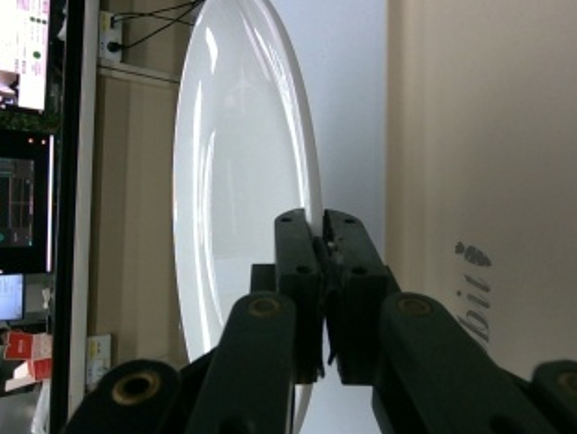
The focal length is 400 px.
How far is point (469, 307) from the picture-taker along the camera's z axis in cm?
20.0

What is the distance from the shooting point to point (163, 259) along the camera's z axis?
1.53m

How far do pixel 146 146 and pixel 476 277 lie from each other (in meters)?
1.48

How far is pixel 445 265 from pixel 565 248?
58 mm

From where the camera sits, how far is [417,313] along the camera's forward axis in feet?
0.23

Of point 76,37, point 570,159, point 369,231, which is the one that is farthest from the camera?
point 76,37

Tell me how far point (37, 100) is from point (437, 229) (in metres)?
1.90

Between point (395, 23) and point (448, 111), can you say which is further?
point (395, 23)

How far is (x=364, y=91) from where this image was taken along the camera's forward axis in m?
0.27

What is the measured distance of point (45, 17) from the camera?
162.6cm

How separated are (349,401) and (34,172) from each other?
1827 millimetres

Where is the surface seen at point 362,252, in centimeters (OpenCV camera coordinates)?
(1.6, 0.8, 8.9)

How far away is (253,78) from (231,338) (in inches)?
5.81

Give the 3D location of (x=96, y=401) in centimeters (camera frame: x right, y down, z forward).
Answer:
(-2.5, 2.4, 5.2)

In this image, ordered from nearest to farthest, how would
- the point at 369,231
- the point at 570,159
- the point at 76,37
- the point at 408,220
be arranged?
the point at 570,159, the point at 408,220, the point at 369,231, the point at 76,37

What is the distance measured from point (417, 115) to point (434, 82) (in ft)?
0.07

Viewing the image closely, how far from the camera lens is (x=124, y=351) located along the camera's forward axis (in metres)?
1.41

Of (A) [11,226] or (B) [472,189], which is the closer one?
(B) [472,189]

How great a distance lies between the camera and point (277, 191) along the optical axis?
0.18 meters

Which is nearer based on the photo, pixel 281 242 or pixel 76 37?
pixel 281 242

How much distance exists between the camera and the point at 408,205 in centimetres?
23.5

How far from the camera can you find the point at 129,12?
146.3 centimetres

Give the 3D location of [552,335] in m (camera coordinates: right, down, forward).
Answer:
(0.110, 0.049, 0.168)
